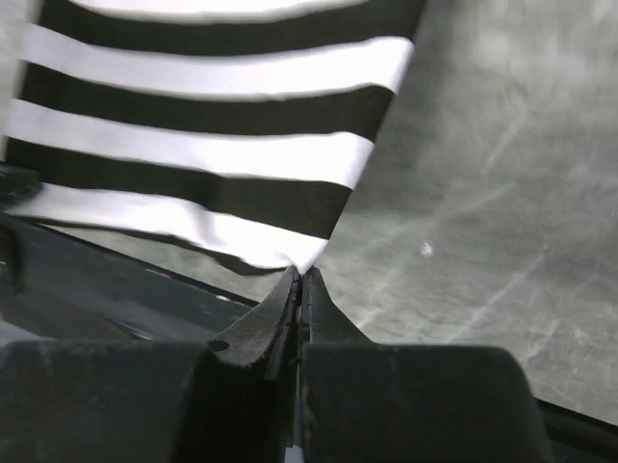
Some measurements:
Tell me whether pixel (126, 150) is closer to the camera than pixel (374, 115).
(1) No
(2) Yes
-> 1
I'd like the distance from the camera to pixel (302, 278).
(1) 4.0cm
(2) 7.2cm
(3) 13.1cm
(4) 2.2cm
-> 3
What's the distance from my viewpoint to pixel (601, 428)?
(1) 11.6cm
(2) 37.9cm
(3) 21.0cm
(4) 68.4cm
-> 3
